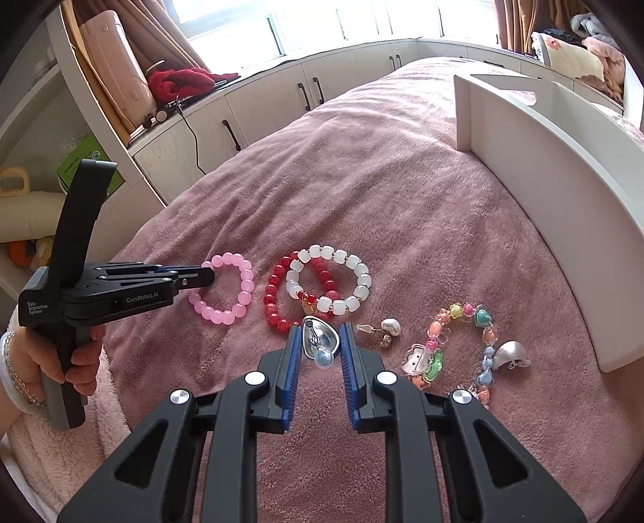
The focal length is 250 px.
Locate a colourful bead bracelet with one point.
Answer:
(462, 342)

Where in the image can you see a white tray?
(564, 181)

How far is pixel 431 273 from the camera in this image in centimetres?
16.3

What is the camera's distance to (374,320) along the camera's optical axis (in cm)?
15.9

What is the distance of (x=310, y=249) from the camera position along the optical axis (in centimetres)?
19.6

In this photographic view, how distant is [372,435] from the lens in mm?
116

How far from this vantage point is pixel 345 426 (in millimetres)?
123

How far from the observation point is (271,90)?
28.17 inches

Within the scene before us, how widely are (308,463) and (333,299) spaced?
115 mm

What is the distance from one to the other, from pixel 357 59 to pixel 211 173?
1.050 metres

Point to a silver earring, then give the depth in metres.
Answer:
(319, 342), 0.118 metres

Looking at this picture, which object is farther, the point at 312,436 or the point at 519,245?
the point at 519,245

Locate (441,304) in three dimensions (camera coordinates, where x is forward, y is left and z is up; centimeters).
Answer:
(15.1, -8.0, -2.5)

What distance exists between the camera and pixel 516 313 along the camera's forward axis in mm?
129

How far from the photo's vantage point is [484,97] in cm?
15.1

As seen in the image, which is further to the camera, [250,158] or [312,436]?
[250,158]

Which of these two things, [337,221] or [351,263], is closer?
[351,263]

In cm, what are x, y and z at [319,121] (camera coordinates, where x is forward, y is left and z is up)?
(34.8, 0.4, 23.5)

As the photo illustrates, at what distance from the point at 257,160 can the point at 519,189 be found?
31.9 cm

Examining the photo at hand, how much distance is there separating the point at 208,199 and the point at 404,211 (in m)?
0.242
